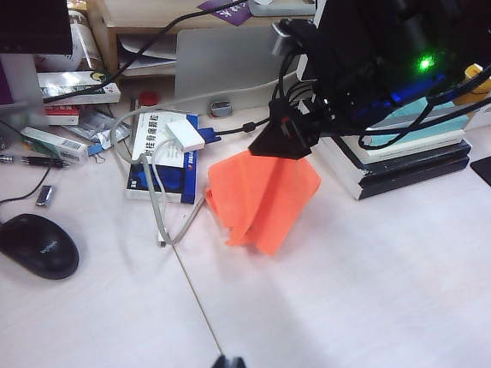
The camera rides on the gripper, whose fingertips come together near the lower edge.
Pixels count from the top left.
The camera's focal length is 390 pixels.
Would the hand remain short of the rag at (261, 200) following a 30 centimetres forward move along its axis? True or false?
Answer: True.
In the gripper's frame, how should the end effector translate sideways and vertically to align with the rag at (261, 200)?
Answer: 0.4 centimetres to the left / 17.2 centimetres down.
